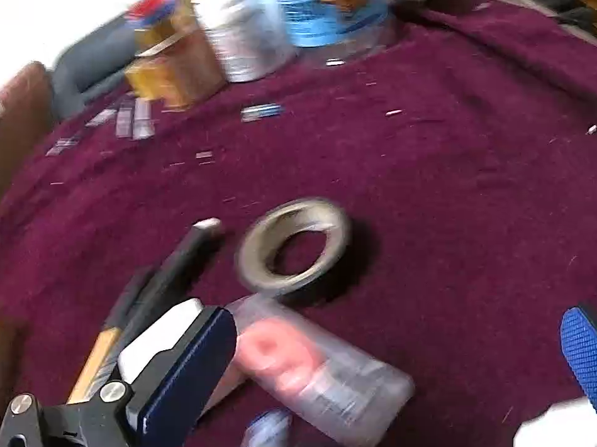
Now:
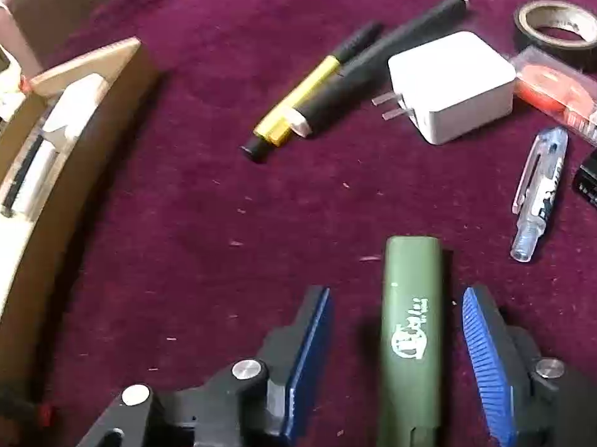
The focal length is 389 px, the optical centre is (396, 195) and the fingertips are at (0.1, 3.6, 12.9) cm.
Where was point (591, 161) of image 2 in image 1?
out of view
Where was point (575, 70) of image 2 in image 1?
[302, 315]
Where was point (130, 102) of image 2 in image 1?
[2, 361]
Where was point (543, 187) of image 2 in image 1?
out of view
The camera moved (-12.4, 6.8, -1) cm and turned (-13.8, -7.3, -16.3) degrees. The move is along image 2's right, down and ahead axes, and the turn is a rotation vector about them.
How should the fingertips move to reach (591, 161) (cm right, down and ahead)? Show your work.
Same point in image 1: out of view, so can't triangulate
Estimated depth ≈ 14.5 cm
Right of the camera ≈ 8.0 cm
Down from the camera ≈ -1.4 cm
From the fingertips = (right, down, depth) − fingertips = (8.0, -1.4, 14.5) − (0.1, 3.6, 12.9) = (7.9, -5.0, 1.6) cm
Would the fingertips close on that exact spot? no
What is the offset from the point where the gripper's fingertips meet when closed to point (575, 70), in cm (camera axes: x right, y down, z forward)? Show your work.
Same point in image 1: (302, 315)
Lens distortion: too large to triangulate
Estimated depth ≈ 18.0 cm
Right of the camera ≈ 9.3 cm
Down from the camera ≈ -6.5 cm
From the fingertips = (right, down, depth) − fingertips = (9.3, -6.5, 18.0) − (0.1, 3.6, 12.9) = (9.2, -10.1, 5.1) cm
Would the fingertips close on that exact spot? no
